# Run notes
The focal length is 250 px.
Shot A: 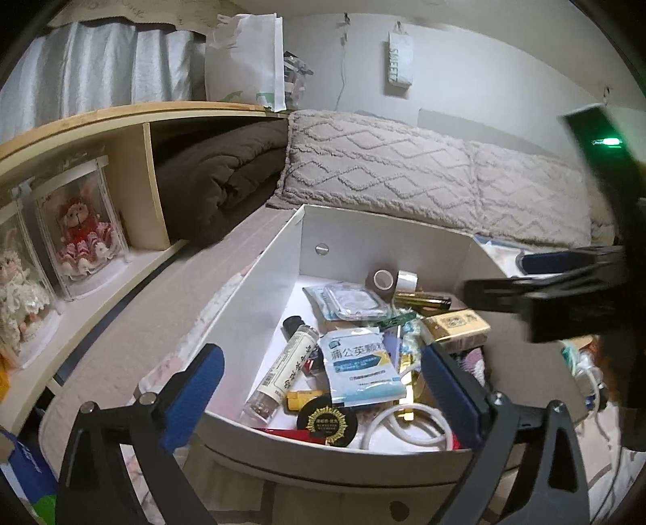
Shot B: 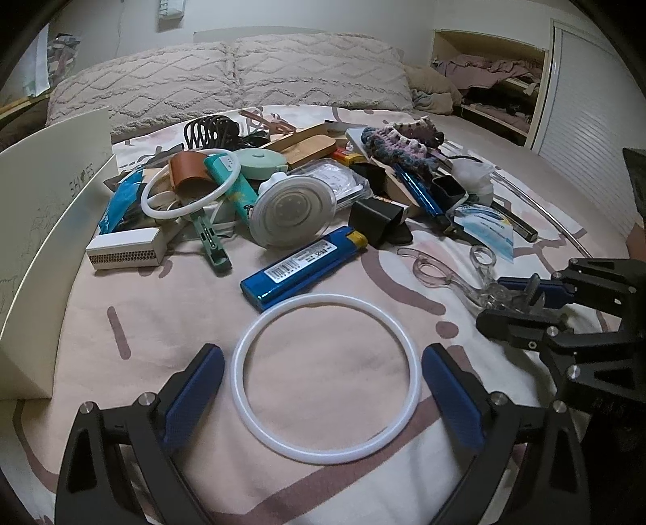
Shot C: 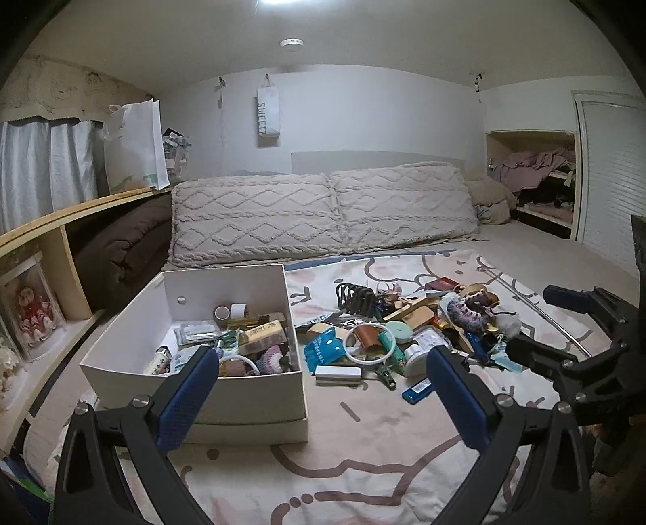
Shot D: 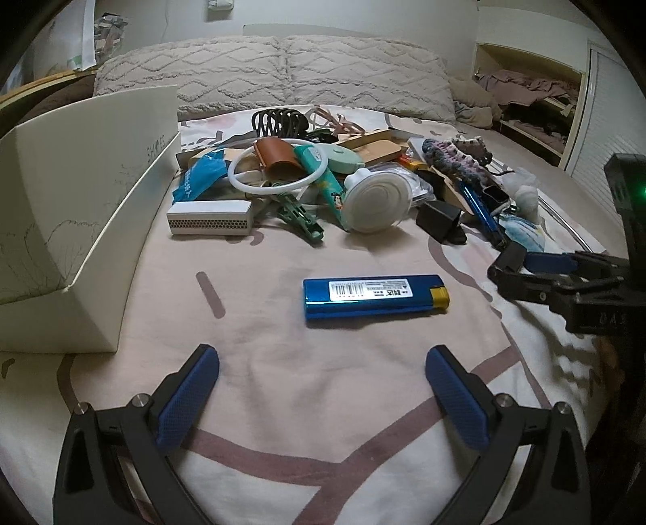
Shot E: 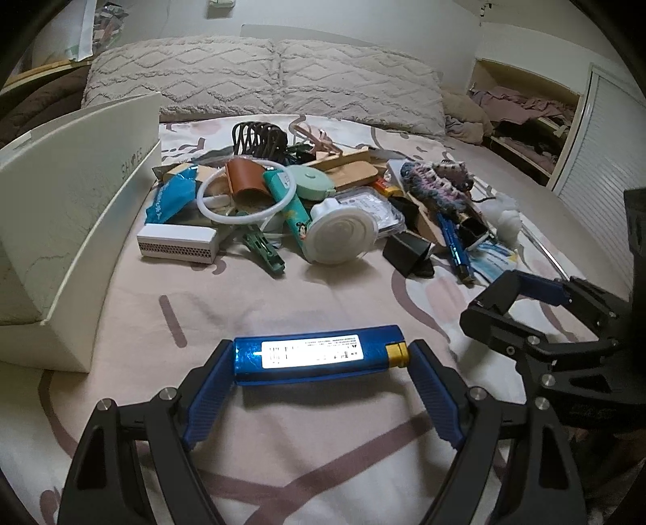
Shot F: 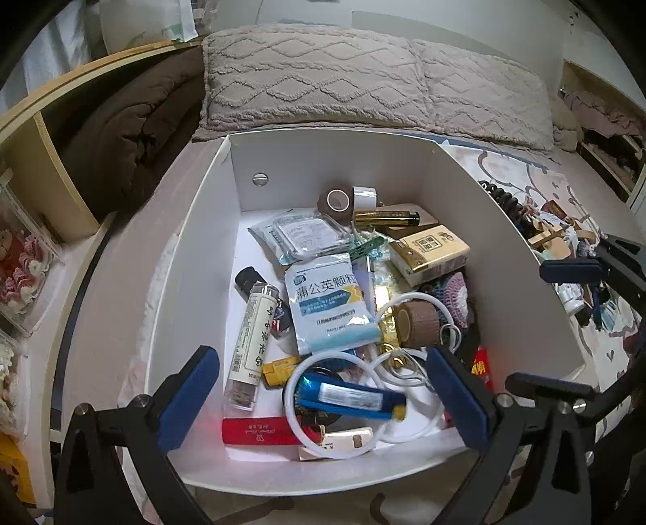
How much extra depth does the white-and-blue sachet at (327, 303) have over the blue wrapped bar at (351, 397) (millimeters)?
Around 59 millimetres.
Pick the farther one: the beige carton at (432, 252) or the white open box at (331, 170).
The white open box.
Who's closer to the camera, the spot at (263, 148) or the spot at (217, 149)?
The spot at (263, 148).
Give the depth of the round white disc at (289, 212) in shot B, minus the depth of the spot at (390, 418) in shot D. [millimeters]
58 millimetres.
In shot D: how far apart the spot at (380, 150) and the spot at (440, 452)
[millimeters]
Around 268 millimetres.
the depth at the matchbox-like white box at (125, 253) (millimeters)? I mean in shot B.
Around 124 millimetres.
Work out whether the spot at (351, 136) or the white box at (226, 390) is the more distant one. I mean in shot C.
The spot at (351, 136).
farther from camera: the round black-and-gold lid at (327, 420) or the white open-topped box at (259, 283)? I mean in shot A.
The white open-topped box.
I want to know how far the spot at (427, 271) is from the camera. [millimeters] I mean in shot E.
Around 195 millimetres.
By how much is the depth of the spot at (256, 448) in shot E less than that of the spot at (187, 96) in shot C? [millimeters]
913 millimetres.
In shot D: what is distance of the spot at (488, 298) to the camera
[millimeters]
Around 136 millimetres.
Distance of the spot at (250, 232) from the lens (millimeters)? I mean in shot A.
Around 535 millimetres.
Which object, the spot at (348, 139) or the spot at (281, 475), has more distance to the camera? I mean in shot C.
The spot at (348, 139).
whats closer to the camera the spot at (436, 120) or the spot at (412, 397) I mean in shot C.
The spot at (412, 397).
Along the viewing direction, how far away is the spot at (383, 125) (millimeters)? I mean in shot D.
Around 442 millimetres.
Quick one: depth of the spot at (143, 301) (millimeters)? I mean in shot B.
Around 114 millimetres.
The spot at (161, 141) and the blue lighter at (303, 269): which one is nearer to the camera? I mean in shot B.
The blue lighter at (303, 269).
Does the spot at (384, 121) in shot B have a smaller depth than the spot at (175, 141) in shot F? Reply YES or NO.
NO.
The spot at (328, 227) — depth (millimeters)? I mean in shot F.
Around 278 millimetres.
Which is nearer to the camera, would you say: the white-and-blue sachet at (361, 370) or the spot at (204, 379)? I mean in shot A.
The spot at (204, 379).
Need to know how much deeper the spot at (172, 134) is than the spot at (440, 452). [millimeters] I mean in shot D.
Around 153 millimetres.
